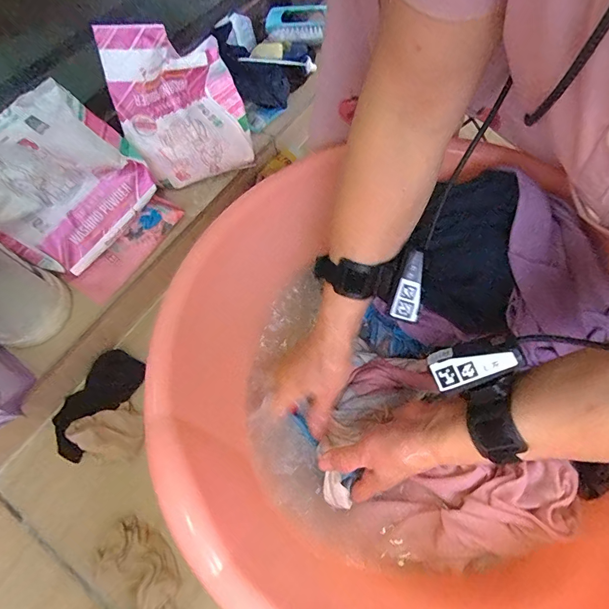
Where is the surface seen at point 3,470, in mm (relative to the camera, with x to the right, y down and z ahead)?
(-373, 206, 528)

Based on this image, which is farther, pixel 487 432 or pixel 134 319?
pixel 134 319

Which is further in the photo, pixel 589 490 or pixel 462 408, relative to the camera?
pixel 589 490

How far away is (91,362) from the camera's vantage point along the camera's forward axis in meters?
0.559

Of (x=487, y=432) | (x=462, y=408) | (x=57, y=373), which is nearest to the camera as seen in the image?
(x=487, y=432)

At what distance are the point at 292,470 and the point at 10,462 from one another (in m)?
0.374

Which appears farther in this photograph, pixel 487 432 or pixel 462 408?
pixel 462 408

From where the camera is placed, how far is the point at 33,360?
0.500 metres

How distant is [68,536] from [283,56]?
754 mm

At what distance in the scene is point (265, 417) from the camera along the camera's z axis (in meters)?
0.445

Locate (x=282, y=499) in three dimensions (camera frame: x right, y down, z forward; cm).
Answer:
(-2.0, 19.1, 39.6)

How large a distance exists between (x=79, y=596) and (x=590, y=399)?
0.539 meters

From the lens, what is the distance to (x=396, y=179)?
0.318m

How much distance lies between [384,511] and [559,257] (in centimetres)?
31.4

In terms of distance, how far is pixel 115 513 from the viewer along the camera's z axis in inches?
19.17

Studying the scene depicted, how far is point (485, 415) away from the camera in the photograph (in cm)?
29.5

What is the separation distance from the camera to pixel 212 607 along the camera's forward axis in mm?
430

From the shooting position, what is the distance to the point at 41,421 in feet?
1.794

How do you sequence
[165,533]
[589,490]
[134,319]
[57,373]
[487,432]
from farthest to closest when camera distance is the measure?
[134,319] > [57,373] > [165,533] > [589,490] > [487,432]

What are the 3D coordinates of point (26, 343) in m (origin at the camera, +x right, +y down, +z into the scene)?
(-0.336, 0.047, 0.508)

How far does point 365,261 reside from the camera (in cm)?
35.7

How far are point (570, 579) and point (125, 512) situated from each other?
0.453 m

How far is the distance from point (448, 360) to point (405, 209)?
0.132 metres
